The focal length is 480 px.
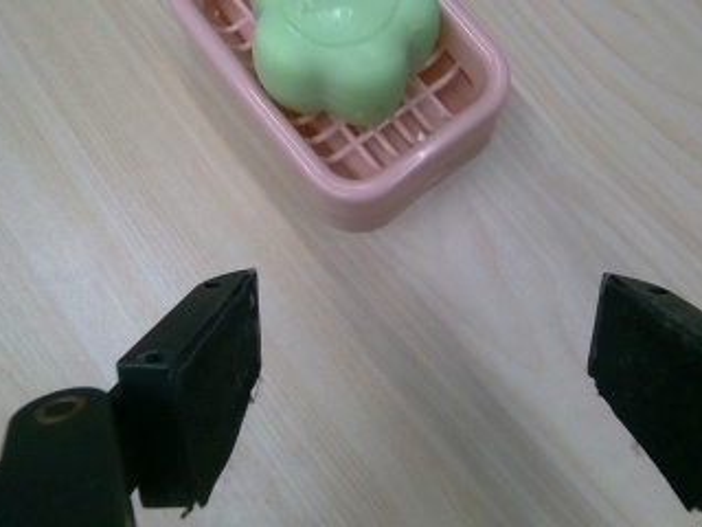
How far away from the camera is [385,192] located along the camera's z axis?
160mm

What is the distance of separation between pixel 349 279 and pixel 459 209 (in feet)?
0.173

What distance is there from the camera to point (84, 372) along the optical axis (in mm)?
184

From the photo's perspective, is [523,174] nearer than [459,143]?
No

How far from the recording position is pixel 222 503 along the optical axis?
0.572 ft

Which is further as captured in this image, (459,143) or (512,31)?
(512,31)

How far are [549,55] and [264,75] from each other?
126 millimetres

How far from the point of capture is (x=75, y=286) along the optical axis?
0.625 ft

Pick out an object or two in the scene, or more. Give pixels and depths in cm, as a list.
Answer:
- pink slatted soap dish [442,132]: 16.3 cm
- green flower-shaped soap [345,42]: 14.8 cm

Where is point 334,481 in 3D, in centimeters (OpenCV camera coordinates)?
(-0.6, 8.0, 17.4)

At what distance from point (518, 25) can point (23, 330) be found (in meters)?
0.239

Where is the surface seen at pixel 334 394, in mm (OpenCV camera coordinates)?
(-6, 49, 180)

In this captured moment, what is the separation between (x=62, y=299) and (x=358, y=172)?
12.4 centimetres

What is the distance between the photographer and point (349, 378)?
0.181 metres

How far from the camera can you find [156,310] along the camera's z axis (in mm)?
188

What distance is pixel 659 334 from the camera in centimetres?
7.4

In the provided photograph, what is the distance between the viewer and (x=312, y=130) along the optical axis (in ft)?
0.598

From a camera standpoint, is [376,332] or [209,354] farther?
[376,332]
